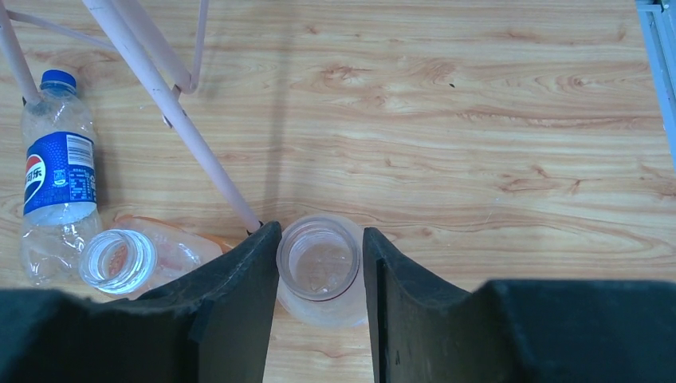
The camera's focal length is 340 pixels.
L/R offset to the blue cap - 30.2 cm to the left.
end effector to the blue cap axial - 25.2 cm.
